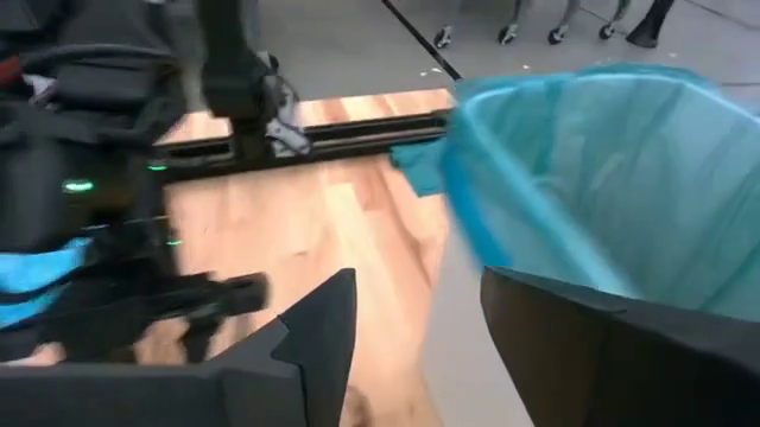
[INFO] finger alignment to the teal bag at column 602, row 155: 6in right, 0in up
[INFO] the teal bag at column 602, row 155 camera distance: 10in
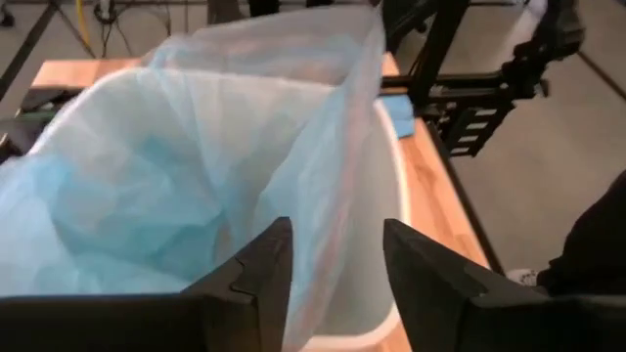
[INFO] finger alignment to the pale sky-blue plastic bag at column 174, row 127: 5in left, 0in up
[INFO] the pale sky-blue plastic bag camera distance: 10in
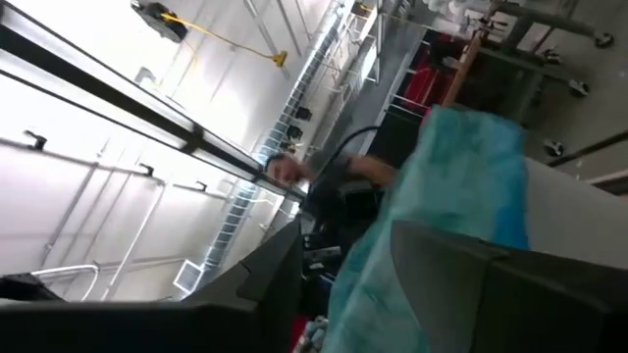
[INFO] finger alignment to the teal bag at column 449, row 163: 2in right, 0in up
[INFO] the teal bag camera distance: 6in
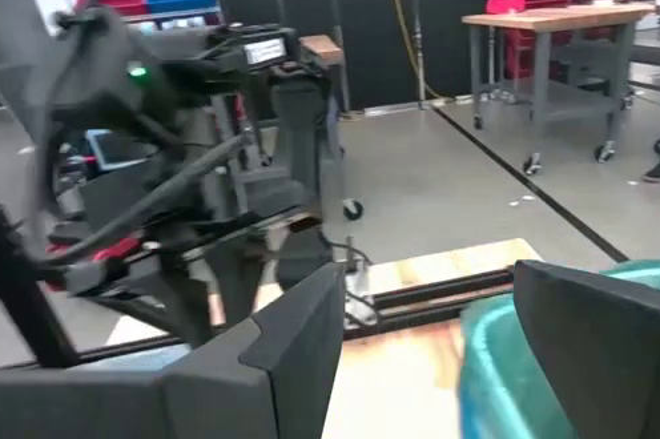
[INFO] finger alignment to the bin at column 511, row 409: 2in right, 4in down
[INFO] the bin at column 511, row 409 camera distance: 8in
